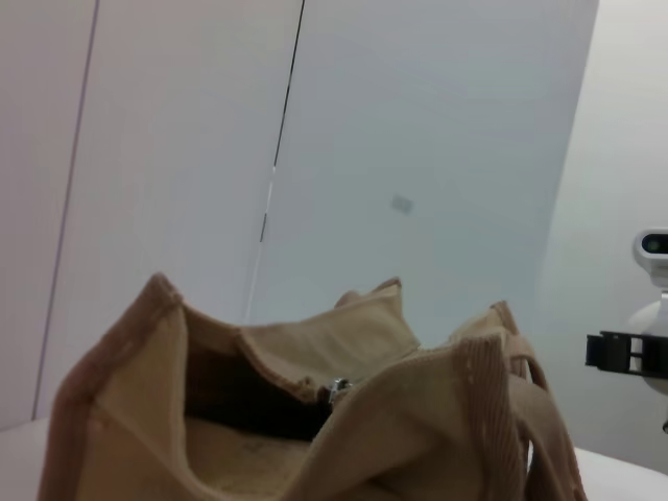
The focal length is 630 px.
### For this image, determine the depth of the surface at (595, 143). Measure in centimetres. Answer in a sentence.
The distance from the camera to the surface at (595, 143) is 113.9 centimetres.

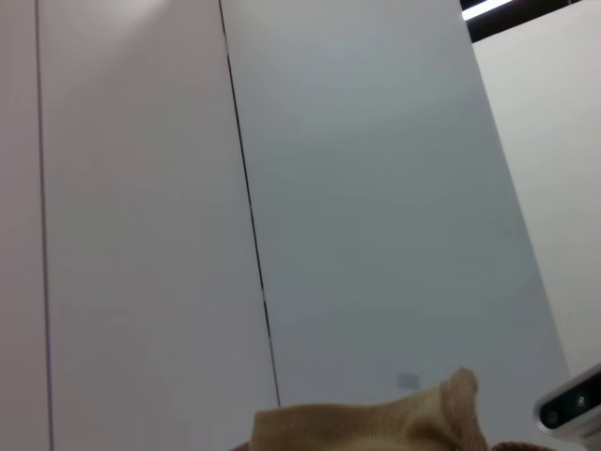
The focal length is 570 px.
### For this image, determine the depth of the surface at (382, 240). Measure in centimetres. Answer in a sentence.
The distance from the camera to the surface at (382, 240) is 81.5 centimetres.

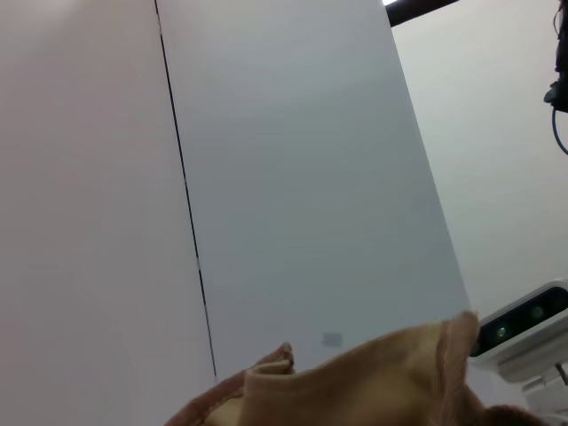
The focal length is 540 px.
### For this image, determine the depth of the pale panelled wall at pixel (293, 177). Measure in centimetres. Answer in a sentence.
The distance from the camera to the pale panelled wall at pixel (293, 177) is 84.9 centimetres.

